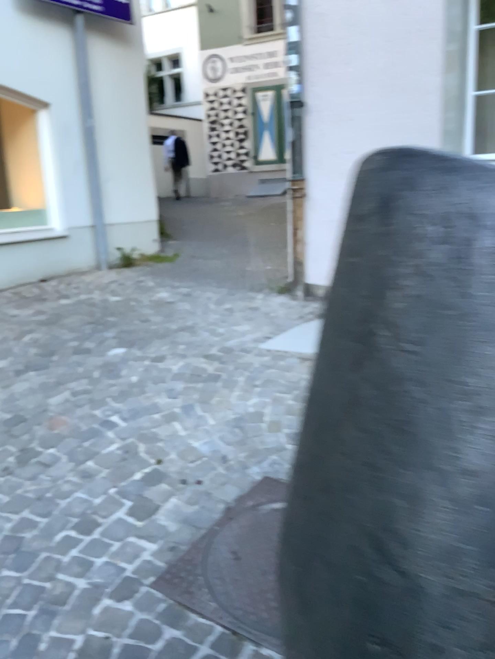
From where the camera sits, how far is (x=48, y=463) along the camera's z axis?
220 centimetres

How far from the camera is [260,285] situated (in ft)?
15.3

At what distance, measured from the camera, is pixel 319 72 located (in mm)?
3986

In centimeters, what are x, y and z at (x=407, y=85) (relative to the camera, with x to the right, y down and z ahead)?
(107, -158, 369)

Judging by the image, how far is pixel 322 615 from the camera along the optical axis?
2.28ft

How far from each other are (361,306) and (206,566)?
128 centimetres

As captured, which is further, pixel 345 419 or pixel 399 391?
pixel 345 419

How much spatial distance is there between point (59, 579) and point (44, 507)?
0.37 m

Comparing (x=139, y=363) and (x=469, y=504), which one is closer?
(x=469, y=504)

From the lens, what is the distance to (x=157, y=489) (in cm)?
204

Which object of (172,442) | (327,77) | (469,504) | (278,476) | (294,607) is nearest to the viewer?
(469,504)

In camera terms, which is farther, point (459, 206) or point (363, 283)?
point (363, 283)

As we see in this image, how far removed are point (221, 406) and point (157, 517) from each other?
777 millimetres

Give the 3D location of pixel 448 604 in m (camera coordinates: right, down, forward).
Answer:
(0.20, 0.28, 0.56)

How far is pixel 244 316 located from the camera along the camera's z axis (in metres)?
3.83

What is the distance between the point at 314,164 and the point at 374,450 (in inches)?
150

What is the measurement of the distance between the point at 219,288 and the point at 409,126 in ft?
6.31

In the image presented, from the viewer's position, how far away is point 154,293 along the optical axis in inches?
179

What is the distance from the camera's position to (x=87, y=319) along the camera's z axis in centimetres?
388

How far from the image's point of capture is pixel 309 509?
0.71 meters

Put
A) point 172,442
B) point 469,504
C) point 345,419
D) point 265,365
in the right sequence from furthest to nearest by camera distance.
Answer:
1. point 265,365
2. point 172,442
3. point 345,419
4. point 469,504

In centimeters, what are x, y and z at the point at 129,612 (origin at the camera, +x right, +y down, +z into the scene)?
(-32, 80, 151)

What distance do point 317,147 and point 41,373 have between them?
2.57 m
